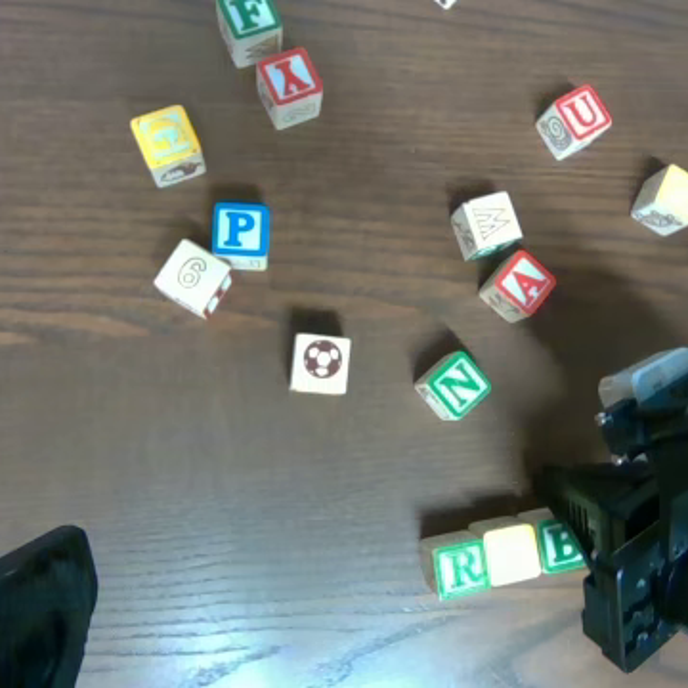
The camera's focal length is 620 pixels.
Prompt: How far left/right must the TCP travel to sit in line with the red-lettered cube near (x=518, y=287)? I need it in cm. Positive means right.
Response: 7.7

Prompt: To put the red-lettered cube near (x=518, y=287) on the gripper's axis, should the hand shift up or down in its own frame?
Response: down

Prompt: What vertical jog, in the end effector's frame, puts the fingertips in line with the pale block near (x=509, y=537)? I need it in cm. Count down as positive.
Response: 17.6

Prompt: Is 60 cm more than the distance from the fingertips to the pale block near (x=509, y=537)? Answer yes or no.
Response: Yes

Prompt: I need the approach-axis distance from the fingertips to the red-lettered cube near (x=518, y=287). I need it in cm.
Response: 27.4

